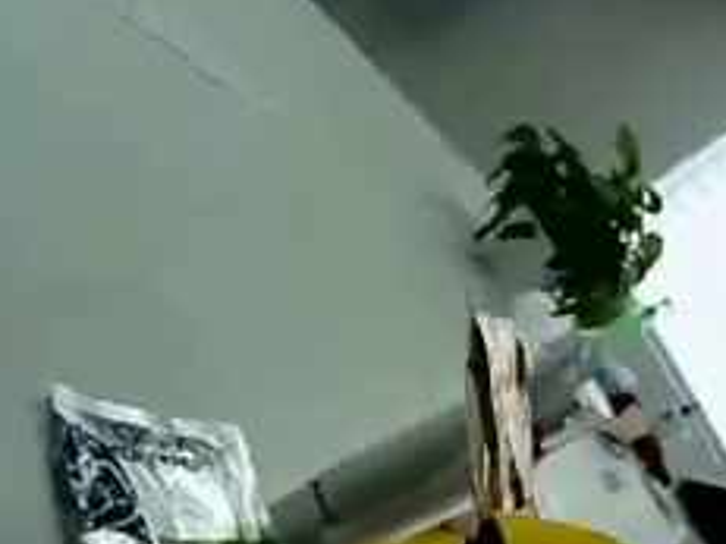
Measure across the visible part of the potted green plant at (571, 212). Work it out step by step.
Actual size ≈ 31.3 cm
Edges: (568, 315), (573, 145)
Size in pixels = √((573 − 568)² + (315 − 145)²) = 170 px
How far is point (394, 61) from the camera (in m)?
3.380
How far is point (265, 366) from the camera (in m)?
0.396
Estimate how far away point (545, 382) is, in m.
0.273
